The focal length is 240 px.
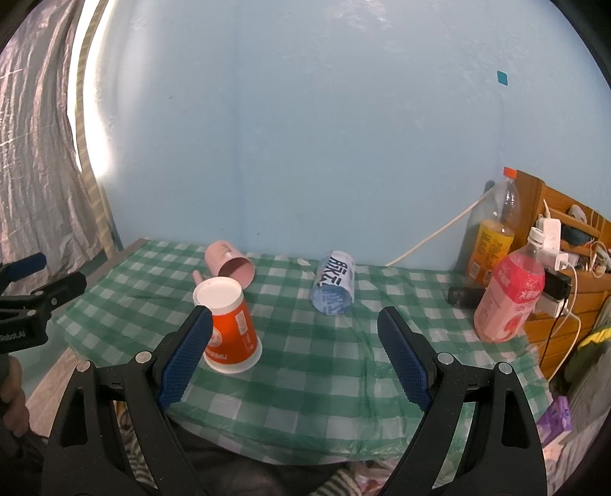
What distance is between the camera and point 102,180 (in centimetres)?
56.5

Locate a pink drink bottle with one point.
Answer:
(510, 293)

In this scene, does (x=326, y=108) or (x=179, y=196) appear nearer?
(x=326, y=108)

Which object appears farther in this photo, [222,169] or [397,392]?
[222,169]

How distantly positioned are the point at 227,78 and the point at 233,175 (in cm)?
22.1

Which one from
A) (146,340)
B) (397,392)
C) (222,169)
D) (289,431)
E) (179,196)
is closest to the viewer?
(289,431)

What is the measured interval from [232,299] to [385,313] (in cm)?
19.0

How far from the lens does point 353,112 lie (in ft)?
1.241

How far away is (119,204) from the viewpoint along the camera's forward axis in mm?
591

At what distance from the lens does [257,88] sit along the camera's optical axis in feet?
1.267

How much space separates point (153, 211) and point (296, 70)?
516 millimetres

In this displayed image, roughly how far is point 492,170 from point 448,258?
229mm

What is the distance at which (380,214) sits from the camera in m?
0.459

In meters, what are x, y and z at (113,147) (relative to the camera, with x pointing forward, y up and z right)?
(0.504, 0.302, -0.557)

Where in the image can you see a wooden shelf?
(588, 284)

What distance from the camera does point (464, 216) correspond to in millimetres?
416

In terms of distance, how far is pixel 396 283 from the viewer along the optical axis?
0.452m

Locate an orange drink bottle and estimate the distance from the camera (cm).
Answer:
[492,232], 34.0 cm

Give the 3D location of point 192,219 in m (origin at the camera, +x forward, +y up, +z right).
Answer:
(0.557, 0.073, -0.266)

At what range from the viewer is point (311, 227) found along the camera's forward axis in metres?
0.504
